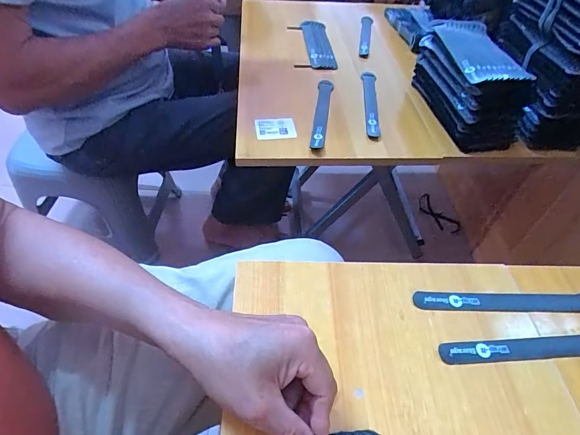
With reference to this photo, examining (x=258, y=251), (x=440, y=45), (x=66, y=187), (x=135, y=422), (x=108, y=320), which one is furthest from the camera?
(x=66, y=187)

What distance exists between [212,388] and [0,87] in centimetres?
56.4

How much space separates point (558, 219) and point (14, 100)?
100.9 cm

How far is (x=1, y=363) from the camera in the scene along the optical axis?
0.269 m

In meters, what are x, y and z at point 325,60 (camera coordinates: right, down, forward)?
(0.069, -0.311, 0.711)

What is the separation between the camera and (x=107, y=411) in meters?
0.349

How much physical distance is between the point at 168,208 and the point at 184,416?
34.51 inches

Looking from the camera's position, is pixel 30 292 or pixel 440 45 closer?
pixel 30 292

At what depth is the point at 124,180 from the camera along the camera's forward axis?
2.596ft

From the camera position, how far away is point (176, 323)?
264 millimetres

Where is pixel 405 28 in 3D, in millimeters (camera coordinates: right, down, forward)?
(259, -424, 809)

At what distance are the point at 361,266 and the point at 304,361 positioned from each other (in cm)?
16.0

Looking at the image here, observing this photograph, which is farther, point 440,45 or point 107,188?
point 107,188

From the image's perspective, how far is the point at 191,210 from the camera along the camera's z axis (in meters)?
1.185

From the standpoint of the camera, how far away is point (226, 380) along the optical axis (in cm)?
24.5

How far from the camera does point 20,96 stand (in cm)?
55.2

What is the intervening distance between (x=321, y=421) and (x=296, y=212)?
0.872m

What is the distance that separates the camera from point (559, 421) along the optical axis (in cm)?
29.0

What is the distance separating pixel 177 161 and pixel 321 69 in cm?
34.6

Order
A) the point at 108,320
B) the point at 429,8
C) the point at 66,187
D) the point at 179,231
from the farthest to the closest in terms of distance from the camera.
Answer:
the point at 179,231, the point at 429,8, the point at 66,187, the point at 108,320

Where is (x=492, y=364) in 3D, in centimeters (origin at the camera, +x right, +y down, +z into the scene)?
(18.4, 13.4, 32.7)

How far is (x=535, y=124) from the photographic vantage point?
0.526 m

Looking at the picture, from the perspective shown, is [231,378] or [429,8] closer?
[231,378]
